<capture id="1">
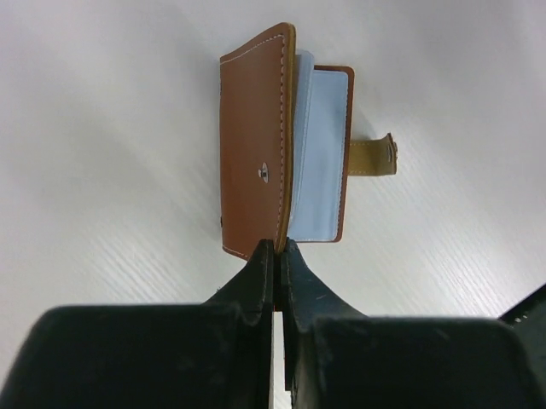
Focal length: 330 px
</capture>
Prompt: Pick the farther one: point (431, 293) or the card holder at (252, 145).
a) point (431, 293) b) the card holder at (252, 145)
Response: a)

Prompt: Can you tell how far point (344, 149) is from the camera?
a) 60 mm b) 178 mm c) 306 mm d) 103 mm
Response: b)

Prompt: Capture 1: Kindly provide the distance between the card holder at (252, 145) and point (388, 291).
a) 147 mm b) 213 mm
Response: a)

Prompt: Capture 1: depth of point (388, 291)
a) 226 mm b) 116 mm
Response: a)

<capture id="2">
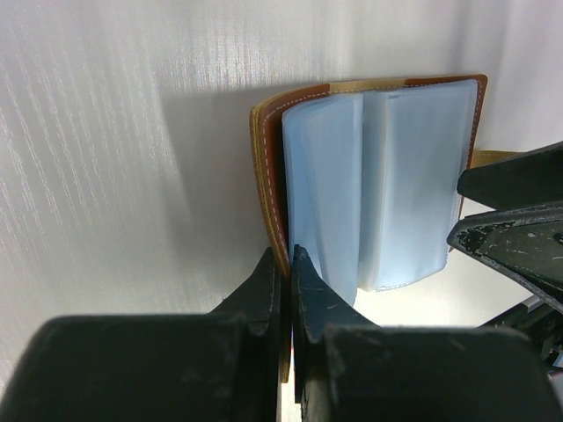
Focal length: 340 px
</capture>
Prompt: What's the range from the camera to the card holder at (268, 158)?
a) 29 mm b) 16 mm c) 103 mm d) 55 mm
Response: c)

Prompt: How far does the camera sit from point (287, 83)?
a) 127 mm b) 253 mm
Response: a)

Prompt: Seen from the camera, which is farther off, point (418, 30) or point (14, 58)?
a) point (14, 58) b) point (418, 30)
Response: b)

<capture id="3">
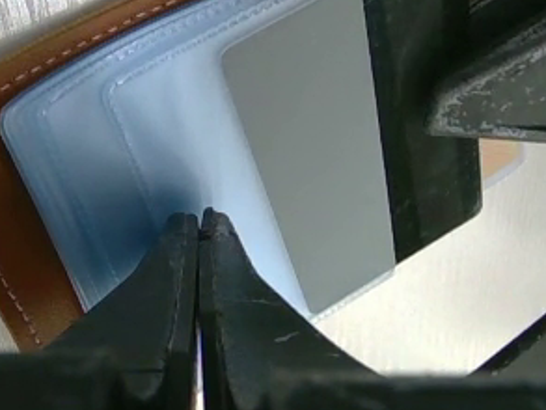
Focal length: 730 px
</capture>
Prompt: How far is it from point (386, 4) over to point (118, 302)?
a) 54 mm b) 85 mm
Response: b)

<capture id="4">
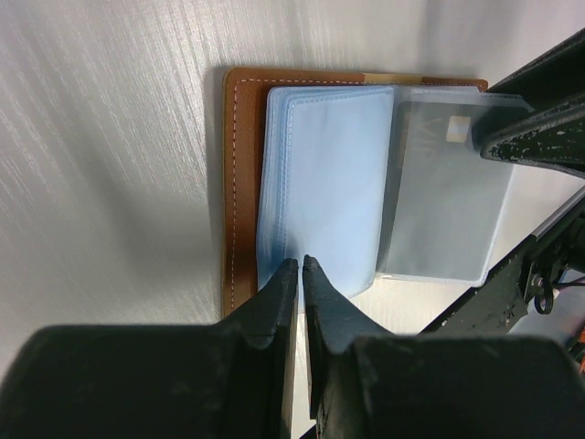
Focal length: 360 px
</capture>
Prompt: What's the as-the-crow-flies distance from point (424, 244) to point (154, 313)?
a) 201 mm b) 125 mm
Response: b)

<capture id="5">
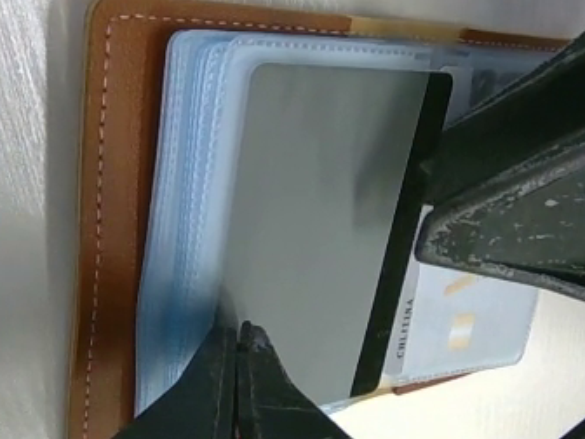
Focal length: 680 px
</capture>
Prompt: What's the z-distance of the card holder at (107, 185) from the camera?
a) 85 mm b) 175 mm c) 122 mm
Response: c)

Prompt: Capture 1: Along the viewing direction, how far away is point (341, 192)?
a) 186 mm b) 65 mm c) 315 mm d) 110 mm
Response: a)

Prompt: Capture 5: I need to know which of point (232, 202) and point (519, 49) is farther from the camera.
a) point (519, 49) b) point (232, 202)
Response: a)

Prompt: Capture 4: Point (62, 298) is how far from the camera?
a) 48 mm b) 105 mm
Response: b)

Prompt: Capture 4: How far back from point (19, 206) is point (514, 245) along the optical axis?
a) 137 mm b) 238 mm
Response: b)

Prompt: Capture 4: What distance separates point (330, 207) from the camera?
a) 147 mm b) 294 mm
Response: a)

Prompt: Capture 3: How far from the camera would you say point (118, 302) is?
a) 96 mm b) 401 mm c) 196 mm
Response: a)

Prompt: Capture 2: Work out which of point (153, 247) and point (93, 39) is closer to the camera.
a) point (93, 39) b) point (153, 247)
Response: a)

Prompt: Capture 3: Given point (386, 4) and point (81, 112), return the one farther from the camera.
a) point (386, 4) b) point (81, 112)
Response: a)

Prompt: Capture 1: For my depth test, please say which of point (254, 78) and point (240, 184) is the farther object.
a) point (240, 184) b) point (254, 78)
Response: a)

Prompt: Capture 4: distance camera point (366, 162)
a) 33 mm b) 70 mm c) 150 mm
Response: c)

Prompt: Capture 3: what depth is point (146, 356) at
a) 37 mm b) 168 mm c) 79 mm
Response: c)

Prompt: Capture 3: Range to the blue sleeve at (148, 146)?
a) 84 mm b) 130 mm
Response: b)

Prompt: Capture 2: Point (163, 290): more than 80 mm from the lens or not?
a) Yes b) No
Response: a)

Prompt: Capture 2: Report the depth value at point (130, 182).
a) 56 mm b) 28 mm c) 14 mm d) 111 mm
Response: d)

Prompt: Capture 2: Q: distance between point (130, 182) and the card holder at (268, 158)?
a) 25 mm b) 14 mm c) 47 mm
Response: c)

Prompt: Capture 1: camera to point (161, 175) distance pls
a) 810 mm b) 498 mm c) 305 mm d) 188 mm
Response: d)

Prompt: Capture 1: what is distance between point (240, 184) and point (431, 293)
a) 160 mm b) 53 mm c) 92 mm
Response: a)

